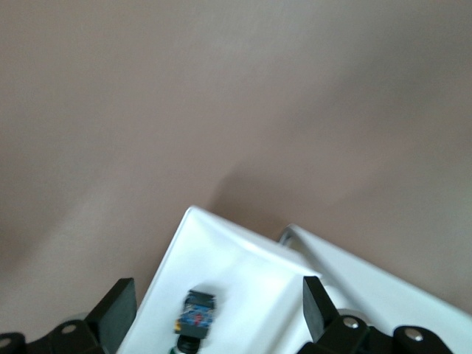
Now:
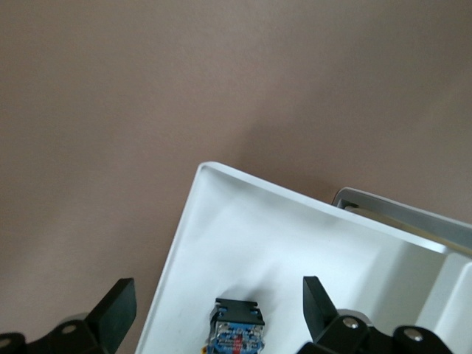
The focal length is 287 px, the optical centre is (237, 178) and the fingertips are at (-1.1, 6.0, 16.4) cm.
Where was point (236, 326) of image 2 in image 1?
[199, 307]
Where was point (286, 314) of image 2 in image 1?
[233, 304]
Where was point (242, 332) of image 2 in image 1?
[202, 311]
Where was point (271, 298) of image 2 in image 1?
[224, 293]
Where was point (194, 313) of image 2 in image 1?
[174, 297]
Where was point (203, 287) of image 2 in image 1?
[182, 282]
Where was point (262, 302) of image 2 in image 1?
[218, 295]
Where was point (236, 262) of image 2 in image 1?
[204, 269]
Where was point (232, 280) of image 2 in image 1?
[201, 280]
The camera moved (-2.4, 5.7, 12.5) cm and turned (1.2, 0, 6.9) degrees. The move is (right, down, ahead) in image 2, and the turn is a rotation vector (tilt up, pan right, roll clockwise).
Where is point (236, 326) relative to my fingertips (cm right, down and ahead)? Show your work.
Same point in image 1: (199, 307)
Lens distortion: small
Without the rotation = (199, 307) rotated by (-1.2, 0, -6.9) degrees = (215, 318)
Shift in x = 215 - 236 = -21 px
Pixels from centre = 215 - 237 = -22 px
Depth = (focal length * move right - pixels from centre * move ahead) / shift = (287 * (-2.4) - (-22) * 12.5) / (-21) = (-688.8 - (-275)) / (-21) = -413.8 / (-21) = 19.7 cm
Right of the camera = (x - centre x) * depth / focal length = (236 - 237) * 19.7 / 287 = -0.1 cm
Down from the camera = (y - centre y) * depth / focal length = (326 - 178) * 19.7 / 287 = 10.2 cm
Offset = (right, down, depth) - fingertips = (-0.1, 10.2, 19.7) - (-1.1, 6.0, 16.4) = (1.0, 4.2, 3.3) cm
Would the fingertips close on that exact spot? no
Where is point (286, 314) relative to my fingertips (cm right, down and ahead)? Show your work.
Same point in image 1: (233, 304)
Lens distortion: small
Without the rotation = (233, 304) rotated by (-1.2, 0, -6.9) degrees = (249, 311)
Shift in x = 249 - 286 = -37 px
Pixels from centre = 249 - 237 = 12 px
Depth = (focal length * move right - pixels from centre * move ahead) / shift = (287 * (-2.4) - 12 * 12.5) / (-37) = (-688.8 - 150) / (-37) = -838.8 / (-37) = 22.7 cm
Right of the camera = (x - centre x) * depth / focal length = (286 - 237) * 22.7 / 287 = 3.9 cm
Down from the camera = (y - centre y) * depth / focal length = (314 - 178) * 22.7 / 287 = 10.8 cm
Offset = (right, down, depth) - fingertips = (3.9, 10.8, 22.7) - (-1.1, 6.0, 16.4) = (5.0, 4.8, 6.3) cm
Would the fingertips close on that exact spot? no
